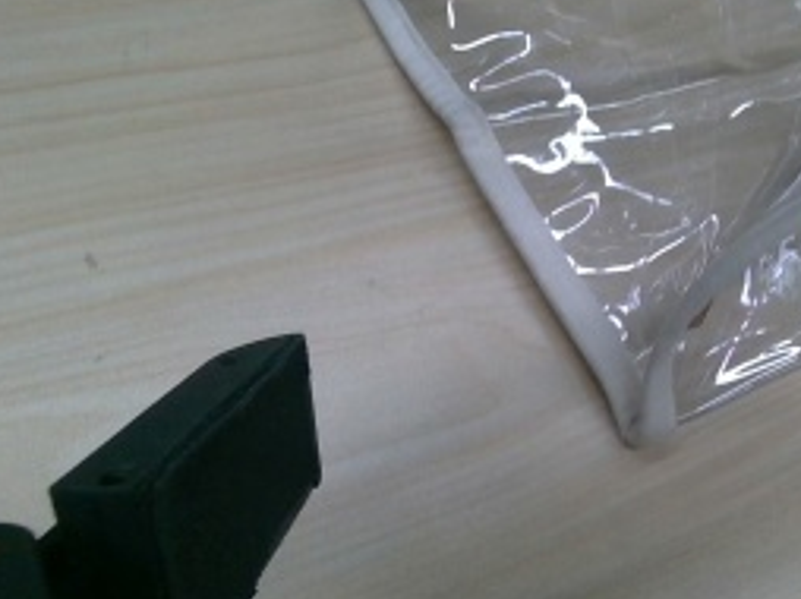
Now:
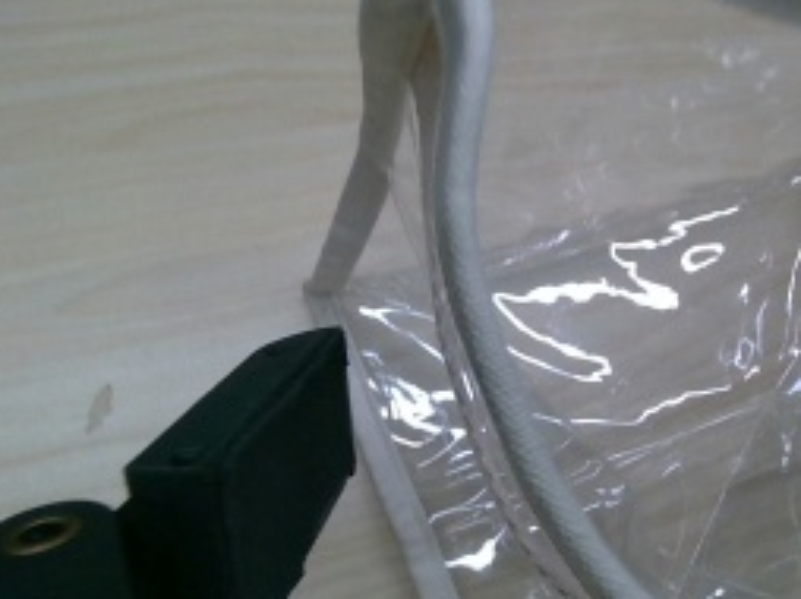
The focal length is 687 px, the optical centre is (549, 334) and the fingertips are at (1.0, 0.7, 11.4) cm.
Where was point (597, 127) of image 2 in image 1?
out of view
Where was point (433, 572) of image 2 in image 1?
[490, 155]
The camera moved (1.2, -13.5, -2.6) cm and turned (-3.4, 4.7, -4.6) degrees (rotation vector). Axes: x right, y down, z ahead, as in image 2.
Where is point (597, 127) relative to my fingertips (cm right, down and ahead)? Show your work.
Same point in image 1: out of view, so can't triangulate
Depth by eye ~ 31.7 cm
Right of the camera = (x - centre x) * depth / focal length = (597 - 549) * 31.7 / 687 = 2.2 cm
Down from the camera = (y - centre y) * depth / focal length = (127 - 334) * 31.7 / 687 = -9.6 cm
From the fingertips = (right, down, depth) - fingertips = (2.2, -9.6, 31.7) - (1.0, 0.7, 11.4) = (1.2, -10.3, 20.3) cm
Is that point where the fingertips would close? no
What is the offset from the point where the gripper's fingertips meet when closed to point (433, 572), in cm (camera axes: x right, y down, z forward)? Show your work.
Same point in image 1: (490, 155)
Lens distortion: small
Without the rotation = (490, 155) rotated by (3.4, -4.7, 4.6) degrees = (448, 102)
Parallax in y = 102 - 572 = -470 px
Pixels from centre = 102 - 334 = -232 px
Depth = (focal length * move down - pixels from centre * move ahead) / parallax = (687 * (-13.5) - (-232) * (-2.6)) / (-470) = (-9274.5 - 603.2) / (-470) = -9877.7 / (-470) = 21.0 cm
Right of the camera = (x - centre x) * depth / focal length = (433 - 549) * 21.0 / 687 = -3.5 cm
Down from the camera = (y - centre y) * depth / focal length = (572 - 334) * 21.0 / 687 = 7.3 cm
From the fingertips = (right, down, depth) - fingertips = (-3.5, 7.3, 21.0) - (1.0, 0.7, 11.4) = (-4.5, 6.6, 9.6) cm
Is that point where the fingertips would close? no
